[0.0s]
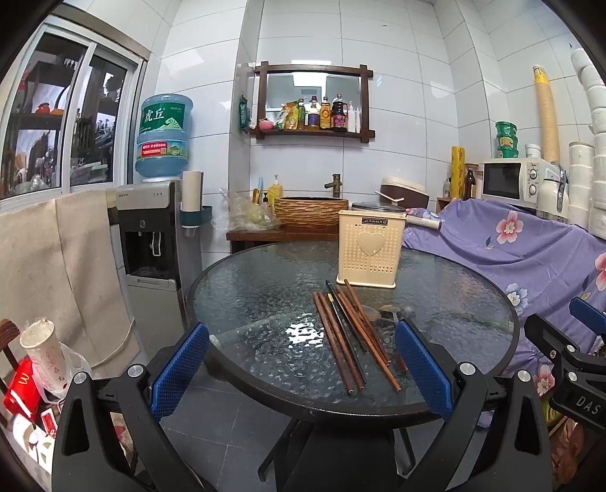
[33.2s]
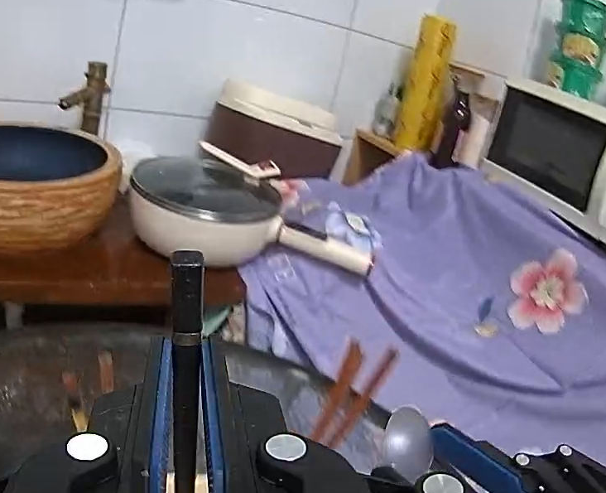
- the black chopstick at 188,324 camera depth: 113mm
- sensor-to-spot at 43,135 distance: 923mm
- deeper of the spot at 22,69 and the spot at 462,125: the spot at 462,125
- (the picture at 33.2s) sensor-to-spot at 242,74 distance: 1186mm
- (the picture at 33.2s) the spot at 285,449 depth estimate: 79mm
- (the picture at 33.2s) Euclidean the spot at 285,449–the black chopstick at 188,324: 44mm
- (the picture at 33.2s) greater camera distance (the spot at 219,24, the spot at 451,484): the spot at 219,24
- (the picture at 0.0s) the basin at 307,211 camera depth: 1039mm
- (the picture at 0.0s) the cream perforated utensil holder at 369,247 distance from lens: 466mm
